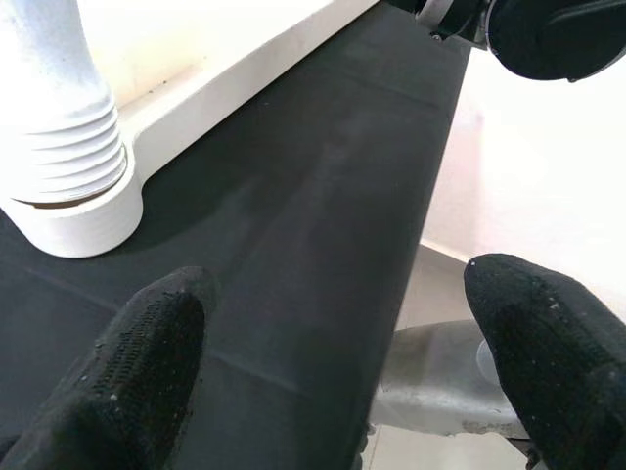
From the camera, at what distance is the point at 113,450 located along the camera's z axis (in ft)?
0.193

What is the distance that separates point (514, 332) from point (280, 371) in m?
0.128

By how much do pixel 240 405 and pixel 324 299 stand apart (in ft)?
0.218

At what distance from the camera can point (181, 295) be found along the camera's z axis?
8.1 centimetres

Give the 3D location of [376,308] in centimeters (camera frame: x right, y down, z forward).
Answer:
(3.1, 4.0, 21.1)

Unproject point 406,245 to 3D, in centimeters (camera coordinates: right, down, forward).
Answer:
(5.4, 0.7, 24.0)

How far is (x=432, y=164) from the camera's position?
0.954ft

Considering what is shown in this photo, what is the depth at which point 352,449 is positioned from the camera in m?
0.170

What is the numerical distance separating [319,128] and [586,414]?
0.848 ft

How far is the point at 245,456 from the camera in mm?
162

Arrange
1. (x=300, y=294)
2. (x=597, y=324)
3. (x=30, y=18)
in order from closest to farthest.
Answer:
(x=597, y=324) < (x=30, y=18) < (x=300, y=294)

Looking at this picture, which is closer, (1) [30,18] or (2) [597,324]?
(2) [597,324]

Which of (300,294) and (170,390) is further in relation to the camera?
(300,294)

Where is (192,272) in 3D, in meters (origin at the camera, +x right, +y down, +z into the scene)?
(-0.029, 0.009, 0.093)

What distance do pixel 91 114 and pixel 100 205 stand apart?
4.5 centimetres

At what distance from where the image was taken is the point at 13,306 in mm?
183

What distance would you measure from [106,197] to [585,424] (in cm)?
19.3

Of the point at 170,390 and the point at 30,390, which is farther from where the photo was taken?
the point at 30,390

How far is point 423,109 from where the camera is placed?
330mm

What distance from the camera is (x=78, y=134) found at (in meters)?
0.155

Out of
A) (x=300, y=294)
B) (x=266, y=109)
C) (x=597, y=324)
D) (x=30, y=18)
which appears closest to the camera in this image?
(x=597, y=324)

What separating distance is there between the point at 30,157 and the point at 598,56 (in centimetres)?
24.6

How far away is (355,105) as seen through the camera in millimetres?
319
